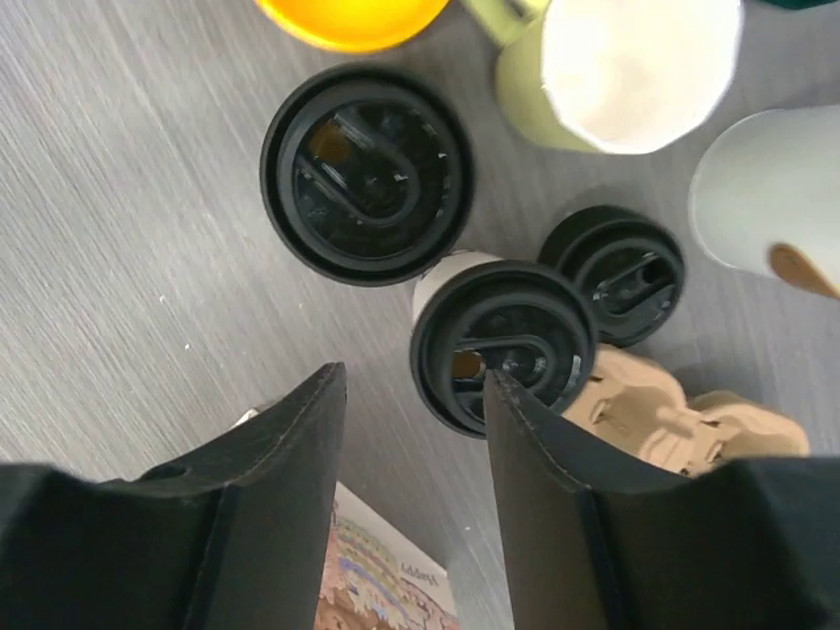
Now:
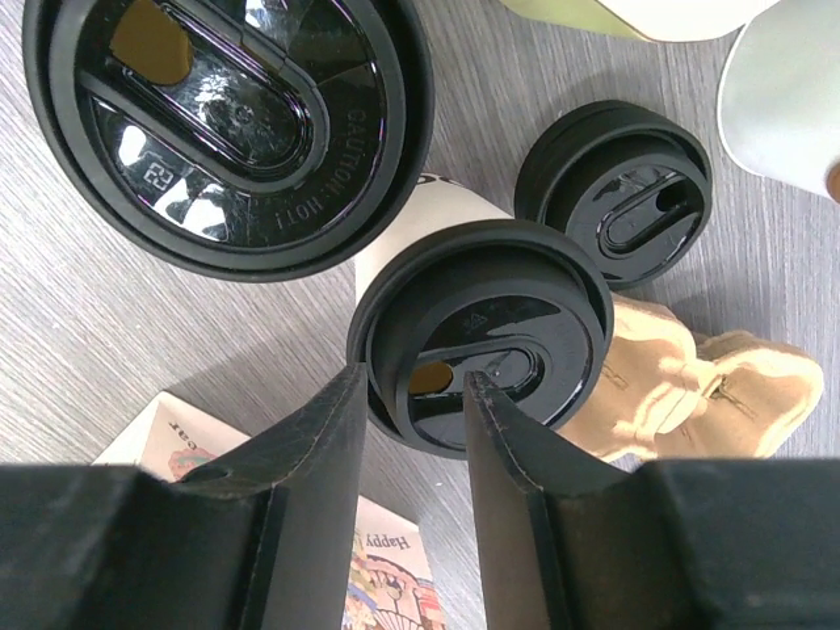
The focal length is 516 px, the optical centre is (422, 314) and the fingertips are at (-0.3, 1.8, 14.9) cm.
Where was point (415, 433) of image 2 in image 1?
[457, 406]
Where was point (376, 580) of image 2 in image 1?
[408, 598]
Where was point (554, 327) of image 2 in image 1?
[551, 330]
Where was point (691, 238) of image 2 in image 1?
[671, 304]
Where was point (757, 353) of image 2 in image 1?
[741, 408]
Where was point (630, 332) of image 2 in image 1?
[627, 378]
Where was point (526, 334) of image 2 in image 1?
[533, 333]
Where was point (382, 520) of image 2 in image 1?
[415, 556]
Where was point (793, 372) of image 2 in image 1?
[779, 431]
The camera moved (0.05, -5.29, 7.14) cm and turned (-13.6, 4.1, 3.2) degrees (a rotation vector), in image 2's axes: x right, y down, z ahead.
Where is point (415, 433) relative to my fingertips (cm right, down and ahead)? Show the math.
In image 1: (457, 406)
Lens distortion: small
Corrected for the turn = (457, 406) rotated by (13.6, -4.1, -3.2) degrees = (421, 281)
Disparity in y = 281 - 433 = -152 px
Pixels from centre = 281 - 314 = -33 px
Depth = (focal length * move down - pixels from centre * move ahead) / disparity = (516 * (-5.29) - (-33) * 7.14) / (-152) = (-2729.64 - (-235.62)) / (-152) = -2494.02 / (-152) = 16.4 cm
Right of the camera = (x - centre x) * depth / focal length = (415 - 422) * 16.4 / 516 = -0.2 cm
Down from the camera = (y - centre y) * depth / focal length = (433 - 314) * 16.4 / 516 = 3.8 cm
From the fingertips = (right, down, depth) - fingertips = (-0.2, 3.8, 16.4) - (-0.3, 1.8, 14.9) = (0.1, 2.0, 1.5) cm
Would the fingertips close on that exact spot? no
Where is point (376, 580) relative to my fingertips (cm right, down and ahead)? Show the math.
In image 1: (408, 598)
Lens distortion: small
Corrected for the turn = (408, 598) rotated by (13.6, -4.1, -3.2) degrees = (385, 456)
Disparity in y = 456 - 580 = -124 px
Pixels from centre = 456 - 314 = 142 px
Depth = (focal length * move down - pixels from centre * move ahead) / disparity = (516 * (-5.29) - 142 * 7.14) / (-124) = (-2729.64 - 1013.88) / (-124) = -3743.52 / (-124) = 30.2 cm
Right of the camera = (x - centre x) * depth / focal length = (376 - 422) * 30.2 / 516 = -2.7 cm
Down from the camera = (y - centre y) * depth / focal length = (580 - 314) * 30.2 / 516 = 15.6 cm
From the fingertips = (right, down, depth) - fingertips = (-2.7, 15.6, 30.2) - (-0.3, 1.8, 14.9) = (-2.4, 13.8, 15.3) cm
Would the fingertips close on that exact spot? no
